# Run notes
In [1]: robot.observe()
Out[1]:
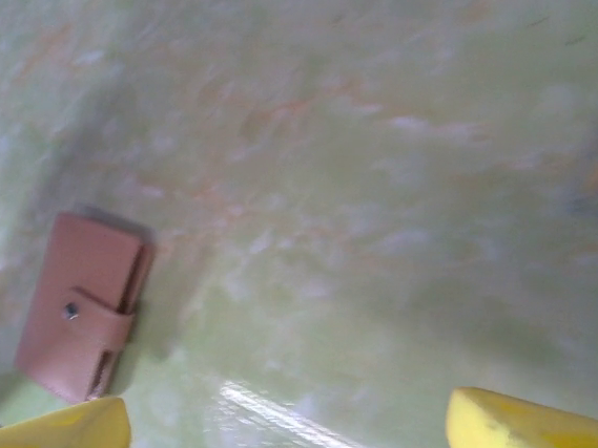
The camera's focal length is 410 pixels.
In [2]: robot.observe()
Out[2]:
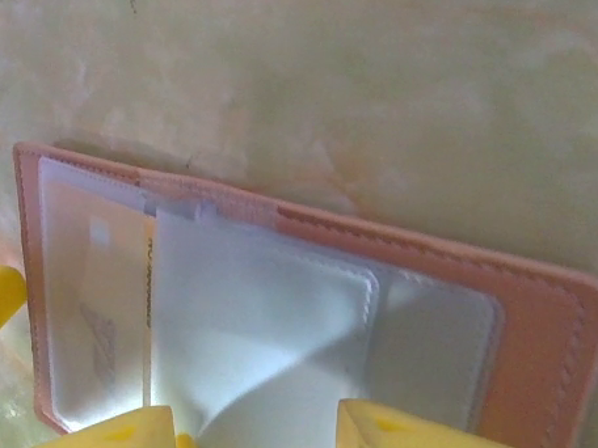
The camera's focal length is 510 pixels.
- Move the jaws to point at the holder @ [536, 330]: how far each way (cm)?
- right 4.6cm and up 2.2cm
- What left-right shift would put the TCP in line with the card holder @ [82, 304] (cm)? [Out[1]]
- left 11.8cm
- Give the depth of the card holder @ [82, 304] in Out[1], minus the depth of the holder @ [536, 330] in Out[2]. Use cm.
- 15.7cm
